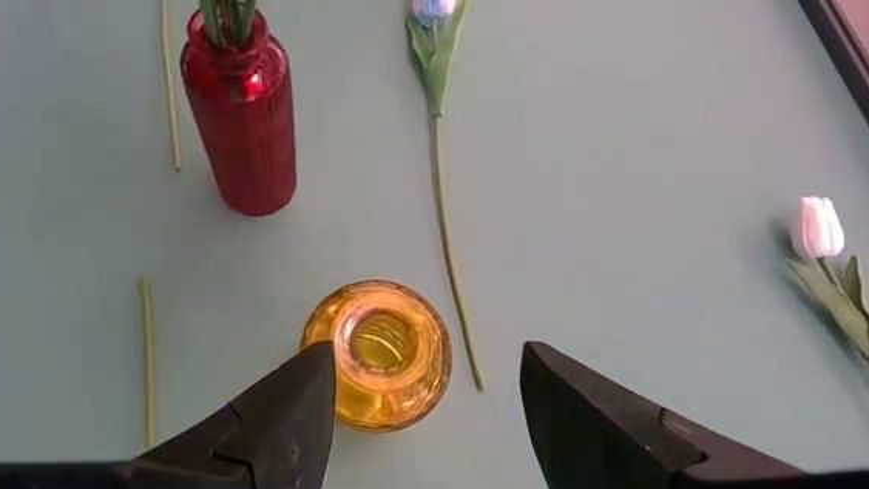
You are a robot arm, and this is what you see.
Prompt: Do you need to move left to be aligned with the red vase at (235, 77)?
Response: yep

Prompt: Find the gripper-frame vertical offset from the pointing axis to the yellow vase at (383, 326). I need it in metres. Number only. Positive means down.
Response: 0.042

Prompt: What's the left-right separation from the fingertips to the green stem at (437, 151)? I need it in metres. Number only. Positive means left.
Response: -0.028

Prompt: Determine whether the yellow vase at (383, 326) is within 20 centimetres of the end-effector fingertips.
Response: yep

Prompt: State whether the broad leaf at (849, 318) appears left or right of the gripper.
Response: right

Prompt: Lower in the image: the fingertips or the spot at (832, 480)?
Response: the spot at (832, 480)

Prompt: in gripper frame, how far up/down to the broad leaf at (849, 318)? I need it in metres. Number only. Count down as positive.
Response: 0.096

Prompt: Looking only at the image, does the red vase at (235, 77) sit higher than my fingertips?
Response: yep

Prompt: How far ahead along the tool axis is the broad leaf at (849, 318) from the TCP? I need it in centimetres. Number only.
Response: 22.7

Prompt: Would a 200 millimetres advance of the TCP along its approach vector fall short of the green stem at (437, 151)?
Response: yep

